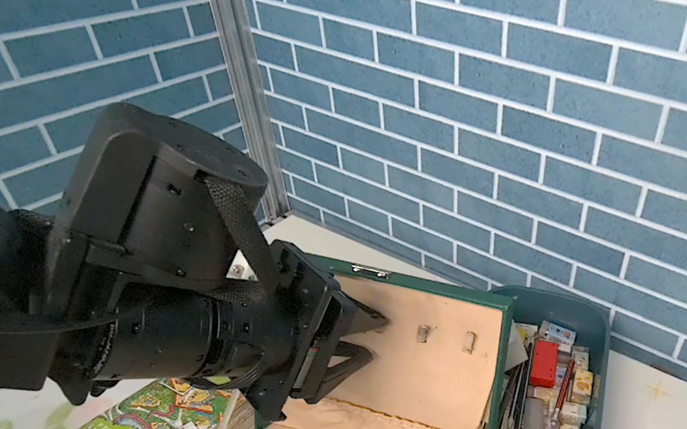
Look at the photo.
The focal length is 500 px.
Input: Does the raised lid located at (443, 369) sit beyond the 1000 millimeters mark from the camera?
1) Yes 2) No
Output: 2
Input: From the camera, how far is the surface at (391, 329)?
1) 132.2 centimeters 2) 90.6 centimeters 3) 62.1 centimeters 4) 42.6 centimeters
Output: 4
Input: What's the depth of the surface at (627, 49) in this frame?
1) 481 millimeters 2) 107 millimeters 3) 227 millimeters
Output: 1
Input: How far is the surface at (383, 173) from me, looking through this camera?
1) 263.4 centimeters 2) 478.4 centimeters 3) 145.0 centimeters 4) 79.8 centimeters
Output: 4
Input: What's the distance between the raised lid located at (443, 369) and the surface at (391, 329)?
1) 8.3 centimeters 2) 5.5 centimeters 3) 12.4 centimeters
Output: 2
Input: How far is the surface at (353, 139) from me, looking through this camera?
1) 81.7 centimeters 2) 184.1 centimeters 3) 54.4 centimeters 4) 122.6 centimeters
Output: 1
